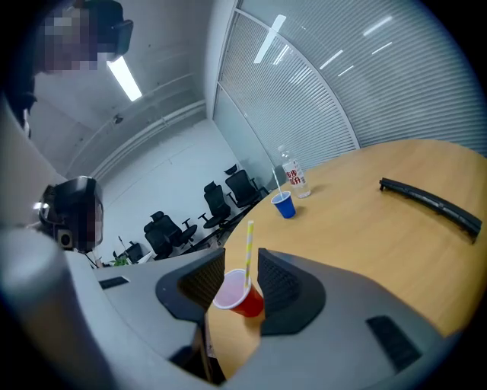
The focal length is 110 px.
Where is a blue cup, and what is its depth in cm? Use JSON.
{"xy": [283, 202], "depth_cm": 36.2}
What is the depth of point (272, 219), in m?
0.446
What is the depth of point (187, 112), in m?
2.037
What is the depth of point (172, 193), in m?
2.413
